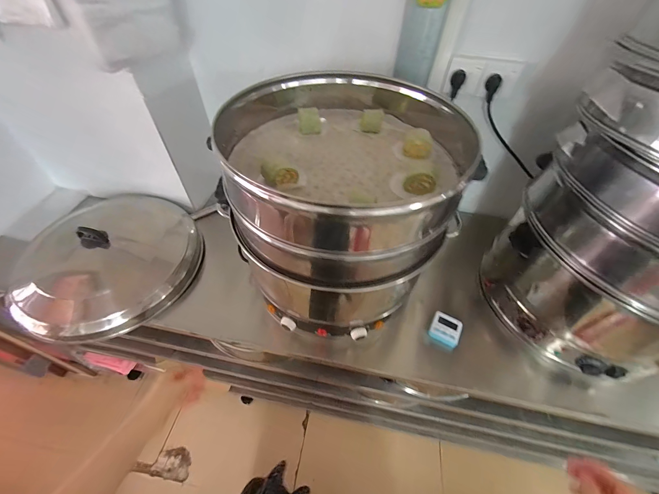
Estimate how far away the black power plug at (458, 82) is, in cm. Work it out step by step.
Edges: (463, 69), (450, 98)
Real span ≈ 8.6 cm
Apparent span = √((463 - 450)² + (98 - 69)²) = 32 px
Focal length ≈ 280 px
Distance = focal length · real span / apparent span = 280 · 8.6 / 32 = 75.2 cm
